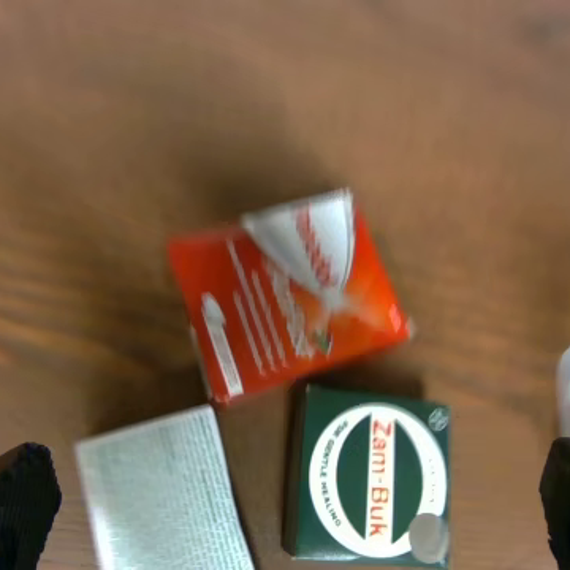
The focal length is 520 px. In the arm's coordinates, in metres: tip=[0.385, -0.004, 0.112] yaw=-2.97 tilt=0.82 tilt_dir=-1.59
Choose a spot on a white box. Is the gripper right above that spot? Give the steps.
White box: pixel (165, 491)
Going straight down, the gripper lands at: (231, 469)
Gap right in the image: about -0.024 m
Gap up in the image: about -0.008 m
Image right, in the arm's axes = (cos(yaw), sin(yaw)) = (cos(-2.97), sin(-2.97)) = (-0.985, -0.171)
Image up, in the arm's axes = (-sin(yaw), cos(yaw)) = (0.171, -0.985)
Move = gap right * image right + gap up * image up = -0.024 * (-0.985, -0.171) + (-0.008) * (0.171, -0.985) = (0.022, 0.012) m
Goal = tip + move = (0.385, -0.004) + (0.022, 0.012) = (0.407, 0.008) m
Distance to move = sqrt(0.022^2 + 0.012^2) = 0.025 m
Lined up (within 0.02 m)? 0.025 >= 0.02, so no
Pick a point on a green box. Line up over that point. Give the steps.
Green box: pixel (371, 474)
Going straight down, the gripper lands at: (231, 469)
Gap right in the image: about 0.054 m
Gap up in the image: about -0.001 m
Image right, in the arm's axes = (cos(yaw), sin(yaw)) = (cos(-2.97), sin(-2.97)) = (-0.985, -0.171)
Image up, in the arm's axes = (-sin(yaw), cos(yaw)) = (0.171, -0.985)
Move = gap right * image right + gap up * image up = 0.054 * (-0.985, -0.171) + (-0.001) * (0.171, -0.985) = (-0.053, -0.008) m
Goal = tip + move = (0.385, -0.004) + (-0.053, -0.008) = (0.332, -0.012) m
Distance to move = sqrt((-0.053)^2 + (-0.008)^2) = 0.054 m
Lined up already (within 0.02 m)? 0.054 >= 0.02, so no
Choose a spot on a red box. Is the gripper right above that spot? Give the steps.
Red box: pixel (293, 293)
Going straight down, the gripper lands at: (231, 469)
Gap right in the image: about 0.021 m
Gap up in the image: about 0.066 m
Image right, in the arm's axes = (cos(yaw), sin(yaw)) = (cos(-2.97), sin(-2.97)) = (-0.985, -0.171)
Image up, in the arm's axes = (-sin(yaw), cos(yaw)) = (0.171, -0.985)
Move = gap right * image right + gap up * image up = 0.021 * (-0.985, -0.171) + 0.066 * (0.171, -0.985) = (-0.009, -0.069) m
Goal = tip + move = (0.385, -0.004) + (-0.009, -0.069) = (0.376, -0.073) m
Distance to move = sqrt((-0.009)^2 + (-0.069)^2) = 0.070 m
Lined up (within 0.02 m)? 0.070 >= 0.02, so no
